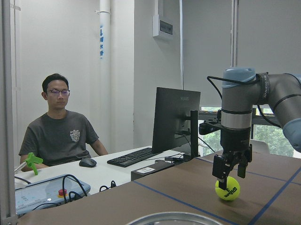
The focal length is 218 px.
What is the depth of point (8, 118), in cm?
46.3
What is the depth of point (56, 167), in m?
1.221
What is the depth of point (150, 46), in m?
2.533
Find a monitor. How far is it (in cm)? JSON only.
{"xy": [175, 119], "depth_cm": 115.1}
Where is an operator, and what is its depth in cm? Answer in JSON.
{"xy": [58, 129], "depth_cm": 161.7}
